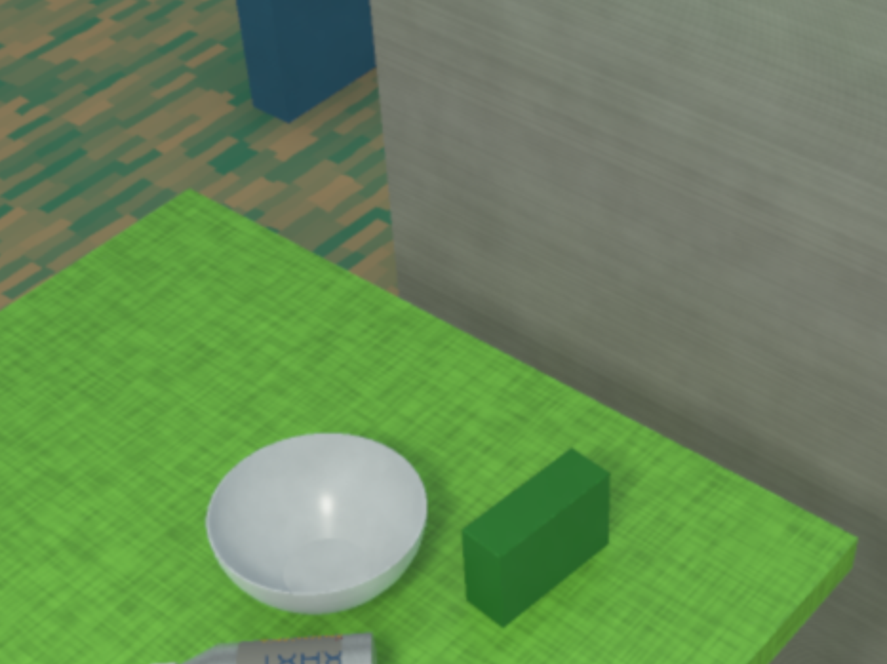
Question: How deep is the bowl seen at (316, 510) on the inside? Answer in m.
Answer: 0.050 metres

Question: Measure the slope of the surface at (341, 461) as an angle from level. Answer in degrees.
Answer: 67 degrees

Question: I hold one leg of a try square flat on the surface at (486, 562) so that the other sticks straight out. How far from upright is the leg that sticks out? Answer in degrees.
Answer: 89 degrees

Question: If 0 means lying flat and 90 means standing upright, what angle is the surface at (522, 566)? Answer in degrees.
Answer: 90 degrees

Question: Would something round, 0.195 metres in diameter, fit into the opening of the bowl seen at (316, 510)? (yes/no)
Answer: No

